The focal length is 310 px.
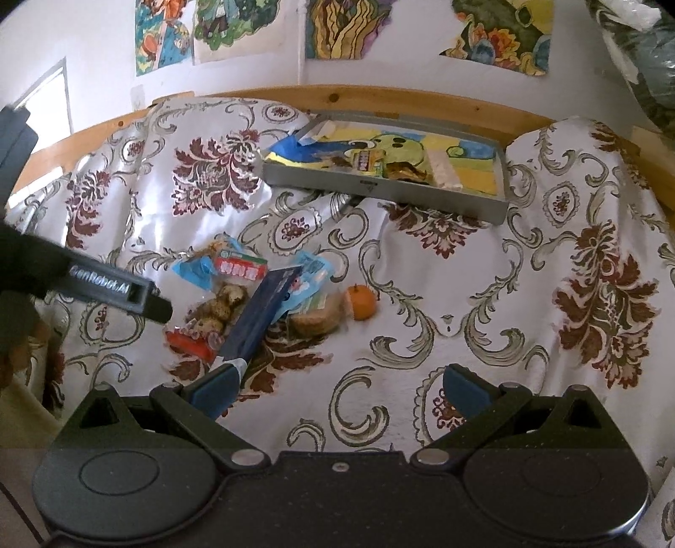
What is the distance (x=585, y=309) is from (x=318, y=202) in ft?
1.146

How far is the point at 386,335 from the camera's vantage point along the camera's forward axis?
0.298 metres

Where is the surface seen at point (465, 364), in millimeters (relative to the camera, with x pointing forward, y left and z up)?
(255, -108, -64)

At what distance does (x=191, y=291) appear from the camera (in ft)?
1.100

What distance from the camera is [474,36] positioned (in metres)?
0.447

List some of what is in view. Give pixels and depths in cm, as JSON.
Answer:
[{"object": "wall", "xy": [274, 63], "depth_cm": 58.0}, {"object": "wooden rail", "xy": [422, 100], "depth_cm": 51.7}, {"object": "wrapped round cake", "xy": [317, 316], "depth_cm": 29.2}, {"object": "patterned cloth", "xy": [464, 295], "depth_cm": 33.0}, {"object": "small orange", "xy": [362, 302], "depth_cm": 31.3}]

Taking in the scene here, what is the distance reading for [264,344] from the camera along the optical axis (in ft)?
0.957

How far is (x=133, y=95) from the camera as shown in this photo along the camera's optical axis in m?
0.680

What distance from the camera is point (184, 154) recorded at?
428 millimetres

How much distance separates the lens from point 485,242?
354 millimetres

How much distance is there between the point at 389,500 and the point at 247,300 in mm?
315

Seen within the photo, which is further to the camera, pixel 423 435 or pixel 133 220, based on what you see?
pixel 133 220

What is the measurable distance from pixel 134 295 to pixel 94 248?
0.996 feet

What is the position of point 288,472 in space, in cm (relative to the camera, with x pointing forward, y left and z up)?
(5.2, 1.0, -3.4)

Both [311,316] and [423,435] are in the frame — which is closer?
[423,435]

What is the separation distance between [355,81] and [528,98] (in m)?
0.382

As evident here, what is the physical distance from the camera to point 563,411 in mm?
64

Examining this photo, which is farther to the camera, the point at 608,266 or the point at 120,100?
the point at 120,100
